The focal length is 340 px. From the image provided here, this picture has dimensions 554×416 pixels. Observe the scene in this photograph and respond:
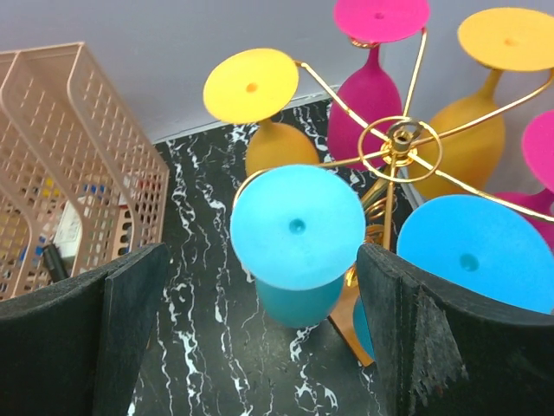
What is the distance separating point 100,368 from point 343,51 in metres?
0.675

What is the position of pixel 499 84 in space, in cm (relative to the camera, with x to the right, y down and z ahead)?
(18.4, -10.5, 28.0)

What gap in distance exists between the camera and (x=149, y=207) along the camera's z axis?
56.0 centimetres

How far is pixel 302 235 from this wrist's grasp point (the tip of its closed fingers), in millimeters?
45

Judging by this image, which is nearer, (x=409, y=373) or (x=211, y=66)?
(x=409, y=373)

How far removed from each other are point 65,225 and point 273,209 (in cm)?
49.3

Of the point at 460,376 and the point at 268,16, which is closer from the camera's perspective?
the point at 460,376

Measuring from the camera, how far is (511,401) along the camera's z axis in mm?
60

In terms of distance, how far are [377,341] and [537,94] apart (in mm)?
214

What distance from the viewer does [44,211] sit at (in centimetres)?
53.1

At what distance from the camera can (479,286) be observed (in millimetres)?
163

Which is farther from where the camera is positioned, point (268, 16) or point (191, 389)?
point (268, 16)

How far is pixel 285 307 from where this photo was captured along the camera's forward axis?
0.266 m

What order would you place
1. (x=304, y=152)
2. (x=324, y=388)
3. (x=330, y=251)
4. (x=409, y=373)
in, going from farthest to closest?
1. (x=324, y=388)
2. (x=304, y=152)
3. (x=330, y=251)
4. (x=409, y=373)

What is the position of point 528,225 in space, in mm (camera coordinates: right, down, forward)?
(128, 7, 171)

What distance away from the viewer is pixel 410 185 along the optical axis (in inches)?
22.74

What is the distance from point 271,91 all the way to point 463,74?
295 mm

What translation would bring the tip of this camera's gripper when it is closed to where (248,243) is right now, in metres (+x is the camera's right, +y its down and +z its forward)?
(-0.008, 0.001, 0.036)

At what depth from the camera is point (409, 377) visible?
0.095m

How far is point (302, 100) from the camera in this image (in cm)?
69.0

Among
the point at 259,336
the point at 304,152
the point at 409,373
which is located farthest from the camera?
the point at 259,336

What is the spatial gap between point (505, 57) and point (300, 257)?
205mm

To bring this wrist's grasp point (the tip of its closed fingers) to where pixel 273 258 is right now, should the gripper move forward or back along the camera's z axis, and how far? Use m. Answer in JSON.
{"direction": "forward", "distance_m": 0.033}

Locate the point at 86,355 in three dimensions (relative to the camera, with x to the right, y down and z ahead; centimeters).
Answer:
(-4.9, 3.7, 8.6)

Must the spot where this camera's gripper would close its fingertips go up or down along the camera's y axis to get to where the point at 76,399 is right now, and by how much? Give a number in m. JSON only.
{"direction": "down", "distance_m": 0.029}

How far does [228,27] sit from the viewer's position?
1.814 ft

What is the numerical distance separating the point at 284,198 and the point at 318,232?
0.028 m
